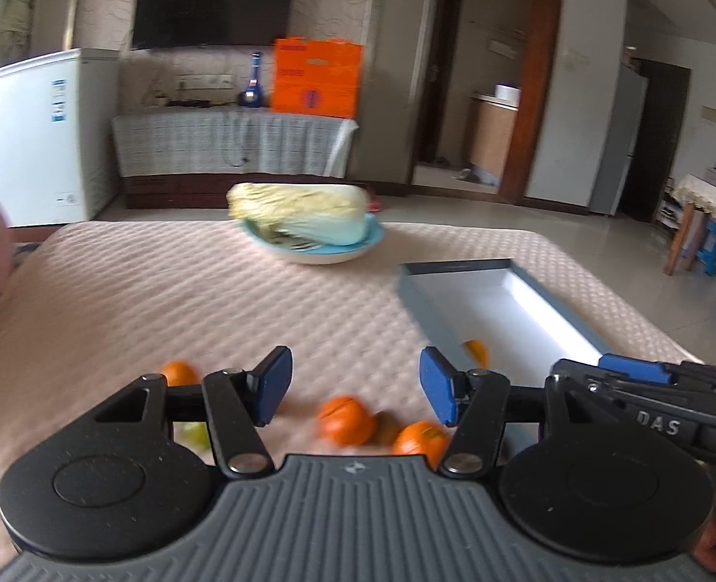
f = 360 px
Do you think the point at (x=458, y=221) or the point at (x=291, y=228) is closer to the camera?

Looks like the point at (x=291, y=228).

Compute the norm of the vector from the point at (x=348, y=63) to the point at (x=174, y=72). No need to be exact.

Around 1.0 metres, point to point.

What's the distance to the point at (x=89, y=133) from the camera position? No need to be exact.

I'd estimate 1.3 metres.

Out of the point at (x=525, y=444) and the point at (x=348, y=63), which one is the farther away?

Farther: the point at (x=348, y=63)

